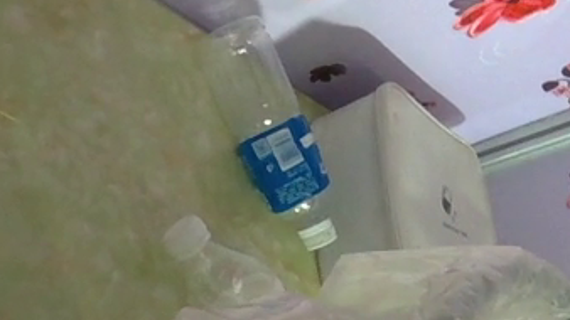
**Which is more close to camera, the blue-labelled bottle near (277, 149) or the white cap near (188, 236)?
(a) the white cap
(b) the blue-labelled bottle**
a

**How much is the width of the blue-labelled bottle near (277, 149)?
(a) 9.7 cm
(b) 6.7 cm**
b

